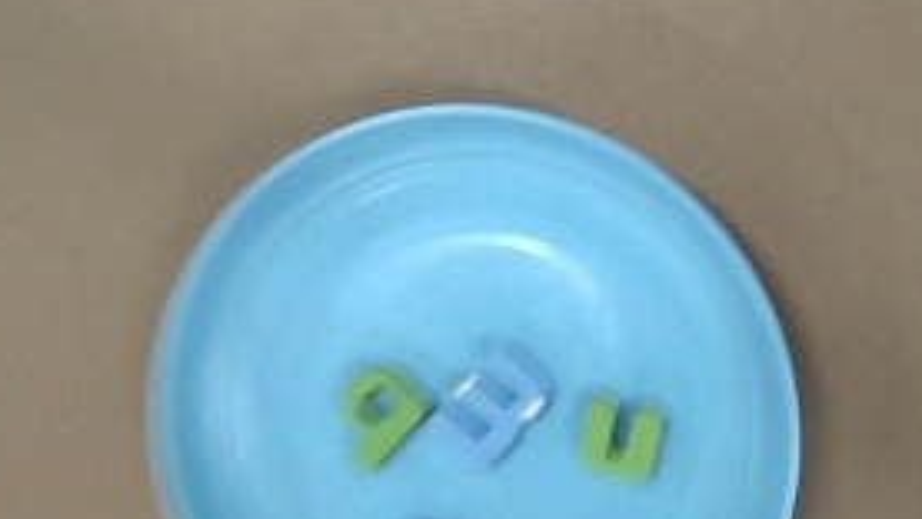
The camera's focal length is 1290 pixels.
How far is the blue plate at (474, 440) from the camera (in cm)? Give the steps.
Physical span ≈ 19.8 cm
Opposite edges: (151, 429), (797, 429)
Span in the image = 797 - 151 = 646 px
Distance = focal length × physical span / span in the image = 1290 × 19.8 / 646 = 39.5 cm
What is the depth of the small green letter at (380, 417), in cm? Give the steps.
Physical span ≈ 2.5 cm
Opposite edges: (349, 385), (405, 442)
Span in the image = √((405 - 349)² + (442 - 385)²) = 80 px
Distance = focal length × physical span / span in the image = 1290 × 2.5 / 80 = 40.3 cm
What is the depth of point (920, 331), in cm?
38.3
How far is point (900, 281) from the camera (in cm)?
38.2
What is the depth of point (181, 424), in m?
0.410
